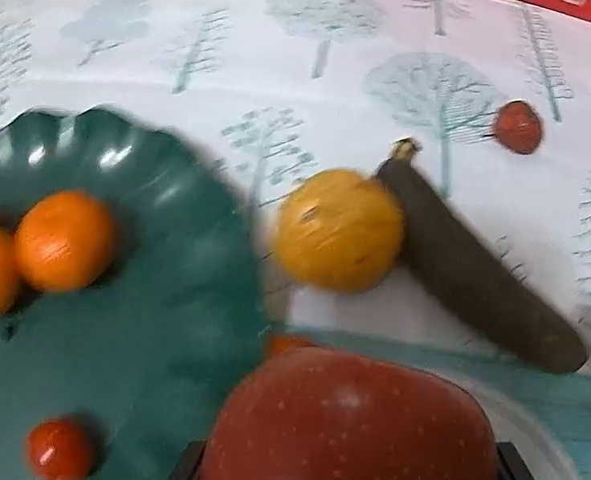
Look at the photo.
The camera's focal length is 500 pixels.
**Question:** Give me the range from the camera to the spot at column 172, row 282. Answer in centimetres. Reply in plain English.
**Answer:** The camera sees the spot at column 172, row 282 at a depth of 22.2 cm.

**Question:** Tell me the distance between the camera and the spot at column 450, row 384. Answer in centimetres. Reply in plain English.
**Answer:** Looking through the camera, the spot at column 450, row 384 is about 8.9 cm away.

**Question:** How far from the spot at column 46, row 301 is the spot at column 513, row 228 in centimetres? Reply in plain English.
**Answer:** The spot at column 513, row 228 and the spot at column 46, row 301 are 24.7 cm apart.

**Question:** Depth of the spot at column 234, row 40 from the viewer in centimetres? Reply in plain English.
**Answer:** Looking through the camera, the spot at column 234, row 40 is about 31.9 cm away.

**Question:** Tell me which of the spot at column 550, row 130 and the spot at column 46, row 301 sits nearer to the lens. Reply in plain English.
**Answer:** Comparing the spot at column 550, row 130 with the spot at column 46, row 301, the nearer to the camera is the spot at column 46, row 301.

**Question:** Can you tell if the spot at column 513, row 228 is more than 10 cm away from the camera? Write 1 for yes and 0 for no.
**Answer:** 1

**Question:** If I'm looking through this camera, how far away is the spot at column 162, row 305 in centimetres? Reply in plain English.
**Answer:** The distance from the camera to the spot at column 162, row 305 is 21.8 cm.

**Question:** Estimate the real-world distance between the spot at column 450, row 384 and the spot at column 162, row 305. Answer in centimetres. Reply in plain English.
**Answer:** Going straight from the spot at column 450, row 384 to the spot at column 162, row 305 covers 15.8 cm.

